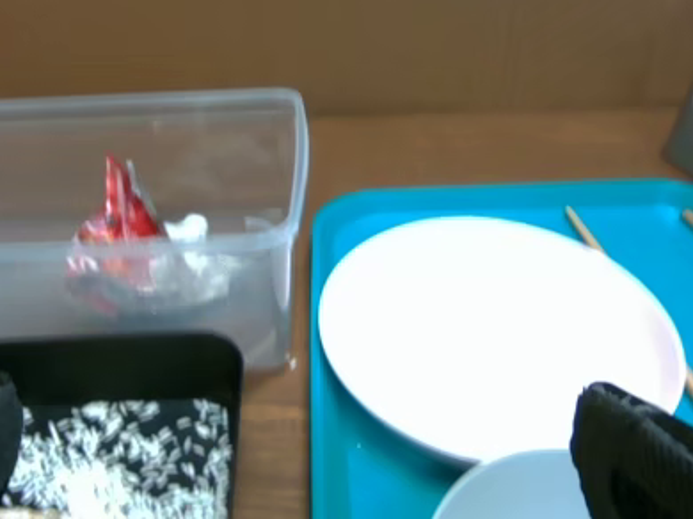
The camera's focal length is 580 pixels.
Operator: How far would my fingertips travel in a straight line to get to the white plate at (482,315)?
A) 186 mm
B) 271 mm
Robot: B) 271 mm
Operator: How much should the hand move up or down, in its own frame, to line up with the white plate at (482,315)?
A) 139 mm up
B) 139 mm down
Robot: B) 139 mm down
